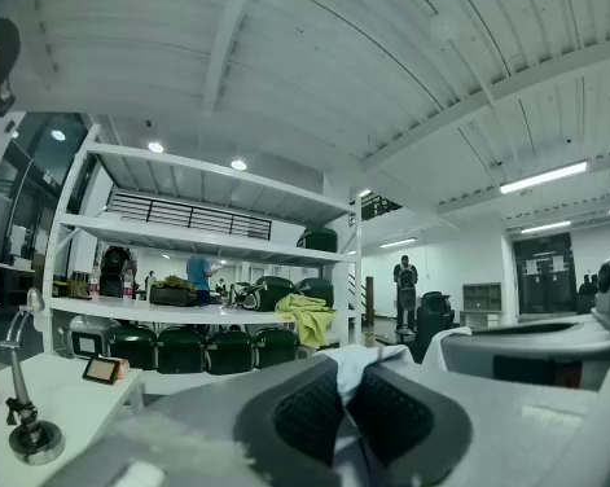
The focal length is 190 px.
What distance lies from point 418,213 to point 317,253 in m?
2.782

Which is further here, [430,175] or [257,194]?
[430,175]

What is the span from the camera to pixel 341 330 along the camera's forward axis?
1.682 meters

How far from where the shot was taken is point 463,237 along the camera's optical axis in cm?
351.4

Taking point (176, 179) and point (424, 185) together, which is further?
point (424, 185)

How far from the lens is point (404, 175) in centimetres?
251.0

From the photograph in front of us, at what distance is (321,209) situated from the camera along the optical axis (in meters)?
1.499

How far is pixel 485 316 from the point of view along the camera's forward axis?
8.936 ft

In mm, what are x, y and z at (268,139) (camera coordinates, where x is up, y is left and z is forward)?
(1124, 416, 2011)

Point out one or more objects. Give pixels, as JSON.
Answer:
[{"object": "pale tablecloth", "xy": [358, 371]}]

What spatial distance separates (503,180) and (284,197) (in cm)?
320.4

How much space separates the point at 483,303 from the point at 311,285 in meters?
3.947

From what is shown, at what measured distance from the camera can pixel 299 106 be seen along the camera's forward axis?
169.2cm

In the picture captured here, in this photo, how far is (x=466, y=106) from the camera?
1.139m

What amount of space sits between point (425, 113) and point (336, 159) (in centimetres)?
111.4

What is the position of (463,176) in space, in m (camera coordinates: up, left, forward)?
(1.024, -2.243, 2.200)

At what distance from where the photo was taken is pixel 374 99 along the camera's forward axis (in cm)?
146.6

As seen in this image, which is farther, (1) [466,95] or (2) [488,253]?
(2) [488,253]
